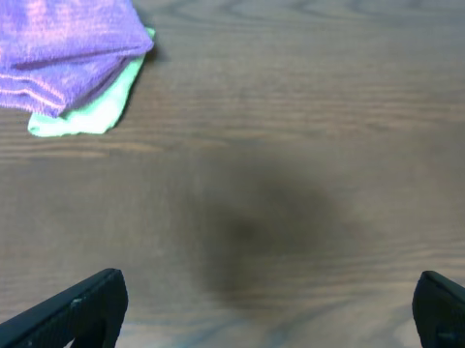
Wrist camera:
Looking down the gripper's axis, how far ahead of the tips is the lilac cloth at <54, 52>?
10.3 in.

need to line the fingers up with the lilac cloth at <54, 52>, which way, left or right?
Left.

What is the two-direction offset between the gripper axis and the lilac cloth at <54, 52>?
Left 8.4 in / up 1.8 in.

